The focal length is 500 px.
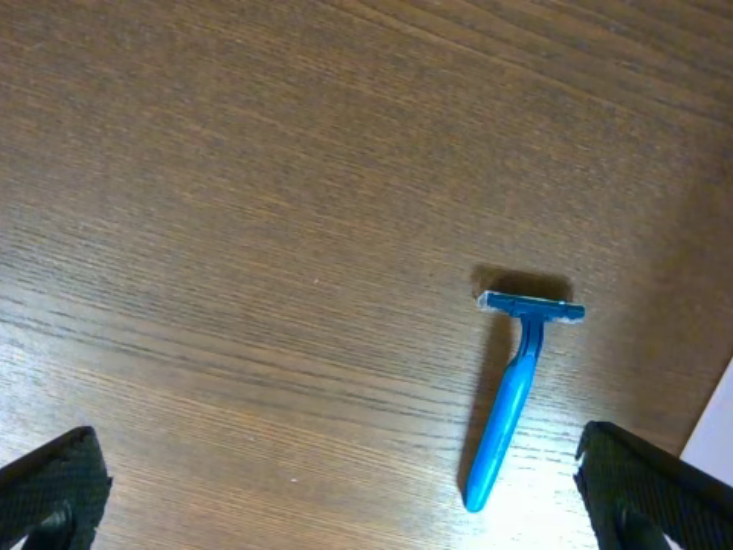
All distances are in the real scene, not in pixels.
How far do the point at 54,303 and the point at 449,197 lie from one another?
0.584ft

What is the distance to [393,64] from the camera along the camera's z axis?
186mm

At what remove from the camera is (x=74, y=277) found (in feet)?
0.689

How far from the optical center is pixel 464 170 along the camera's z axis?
199 millimetres

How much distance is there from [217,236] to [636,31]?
0.178 meters

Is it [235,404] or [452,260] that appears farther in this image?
[235,404]

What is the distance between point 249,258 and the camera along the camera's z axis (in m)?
0.209

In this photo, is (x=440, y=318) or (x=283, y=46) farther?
(x=440, y=318)

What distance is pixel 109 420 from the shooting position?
23.3 centimetres

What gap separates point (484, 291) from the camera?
0.208 meters

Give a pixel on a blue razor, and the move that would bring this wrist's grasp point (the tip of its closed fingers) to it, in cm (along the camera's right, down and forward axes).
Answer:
(516, 388), offset (6.8, 1.4, 11.7)

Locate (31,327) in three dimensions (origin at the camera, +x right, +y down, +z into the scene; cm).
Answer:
(-15.2, 2.4, 21.7)

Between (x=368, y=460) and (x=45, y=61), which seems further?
(x=368, y=460)

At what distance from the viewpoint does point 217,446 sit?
239 mm

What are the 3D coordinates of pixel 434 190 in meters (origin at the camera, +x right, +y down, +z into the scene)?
(0.027, -0.034, 0.201)

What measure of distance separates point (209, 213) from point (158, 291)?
0.043 metres

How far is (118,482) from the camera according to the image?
0.803ft

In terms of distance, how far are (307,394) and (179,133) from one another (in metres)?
0.126
